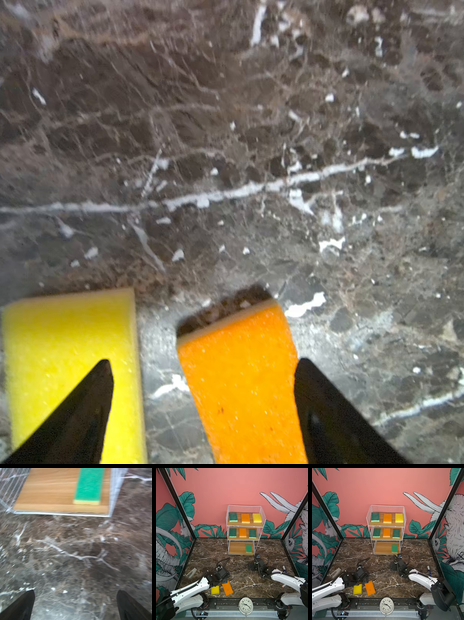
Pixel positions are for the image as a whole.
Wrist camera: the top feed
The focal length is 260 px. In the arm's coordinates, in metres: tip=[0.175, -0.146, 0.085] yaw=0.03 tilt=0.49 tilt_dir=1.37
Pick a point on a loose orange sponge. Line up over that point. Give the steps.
Loose orange sponge: at (239, 381)
Where the gripper would land: (183, 307)
Offset right in the image ~ 0.031 m
Offset up in the image ~ -0.037 m
Image right, in the arm's axes = (cos(yaw), sin(yaw)) = (cos(0.03), sin(0.03)) = (1.000, 0.030)
Image up, in the arm's axes = (-sin(yaw), cos(yaw)) = (-0.030, 1.000)
Move = offset right * image right + offset up * image up = 0.031 * (1.000, 0.030) + (-0.037) * (-0.030, 1.000) = (0.032, -0.036) m
Target = tip + move = (0.175, -0.146) + (0.032, -0.036) = (0.207, -0.182) m
Length of the move = sqrt(0.032**2 + (-0.036)**2) = 0.048 m
Lined up already (within 0.02 m)? 0.048 >= 0.02, so no
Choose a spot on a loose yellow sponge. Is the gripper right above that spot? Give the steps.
Loose yellow sponge: at (62, 345)
Where the gripper would land: (183, 307)
Offset right in the image ~ -0.068 m
Offset up in the image ~ -0.011 m
Image right, in the arm's axes = (cos(yaw), sin(yaw)) = (cos(0.03), sin(0.03)) = (1.000, 0.030)
Image up, in the arm's axes = (-sin(yaw), cos(yaw)) = (-0.030, 1.000)
Move = offset right * image right + offset up * image up = -0.068 * (1.000, 0.030) + (-0.011) * (-0.030, 1.000) = (-0.068, -0.013) m
Target = tip + move = (0.175, -0.146) + (-0.068, -0.013) = (0.107, -0.159) m
Length of the move = sqrt((-0.068)**2 + (-0.013)**2) = 0.069 m
Lined up (within 0.02 m)? 0.069 >= 0.02, so no
